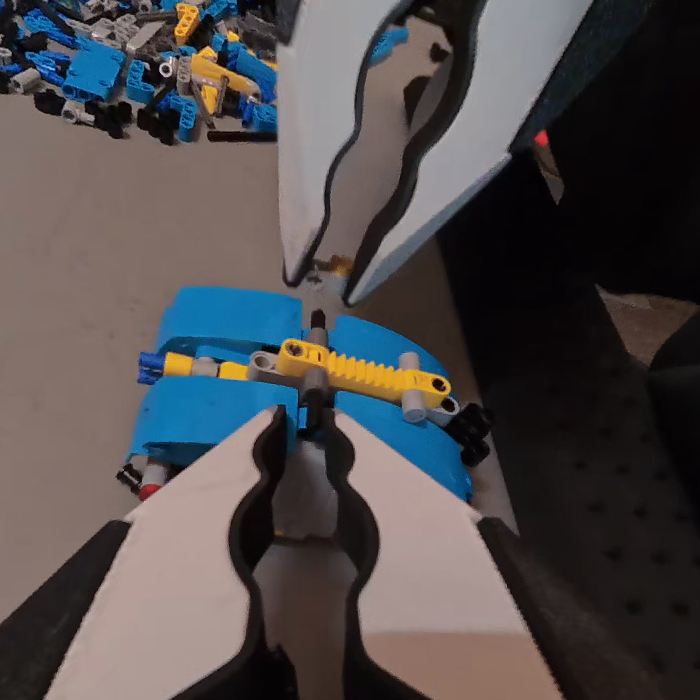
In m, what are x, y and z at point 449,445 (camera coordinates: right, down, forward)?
(0.032, 0.033, 0.179)

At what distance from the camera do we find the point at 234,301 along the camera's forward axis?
7.28 inches

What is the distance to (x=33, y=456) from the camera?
0.17m

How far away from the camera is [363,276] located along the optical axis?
0.18m

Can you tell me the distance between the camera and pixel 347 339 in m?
0.18

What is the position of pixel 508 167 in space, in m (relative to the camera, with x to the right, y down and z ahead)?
(0.107, -0.118, 0.421)

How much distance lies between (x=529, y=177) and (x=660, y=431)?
216mm

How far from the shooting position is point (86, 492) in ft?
0.57

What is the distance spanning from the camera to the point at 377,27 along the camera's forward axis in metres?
0.15

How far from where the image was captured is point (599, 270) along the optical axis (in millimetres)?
377

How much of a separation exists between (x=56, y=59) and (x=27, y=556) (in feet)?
0.98

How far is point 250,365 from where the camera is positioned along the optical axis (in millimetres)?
164

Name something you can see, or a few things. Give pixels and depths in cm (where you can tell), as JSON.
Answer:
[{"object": "yellow toothed bar", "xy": [360, 372], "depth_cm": 17.0}, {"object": "grey table", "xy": [5, 309], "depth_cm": 21.3}, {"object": "dark perforated seat", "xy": [646, 518], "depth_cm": 23.3}, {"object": "blue brick model", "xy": [228, 413]}]
